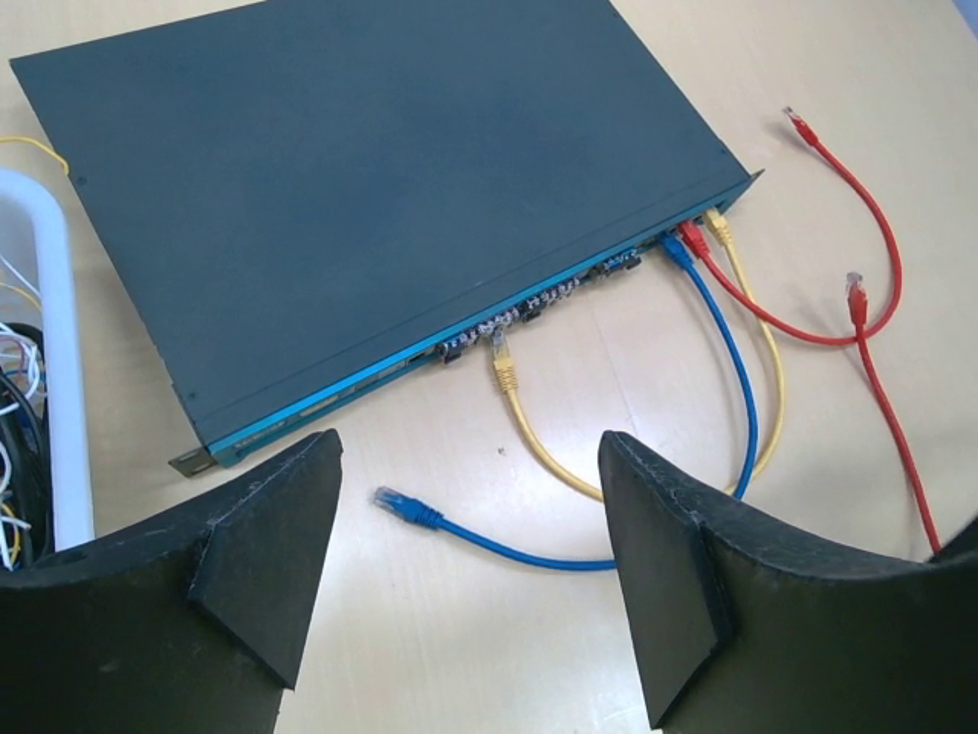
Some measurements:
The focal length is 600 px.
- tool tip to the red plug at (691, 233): 36.6 cm
